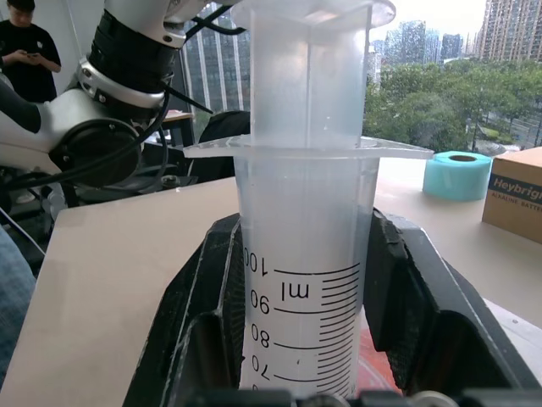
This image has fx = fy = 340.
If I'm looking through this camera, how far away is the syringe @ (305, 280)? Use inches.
3.0 in
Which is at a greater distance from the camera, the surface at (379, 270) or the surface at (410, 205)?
the surface at (410, 205)
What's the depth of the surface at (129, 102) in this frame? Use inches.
10.0 in
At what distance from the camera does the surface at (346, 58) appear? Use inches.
2.8 in
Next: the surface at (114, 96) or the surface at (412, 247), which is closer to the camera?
the surface at (412, 247)
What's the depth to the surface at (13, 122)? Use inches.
9.1 in
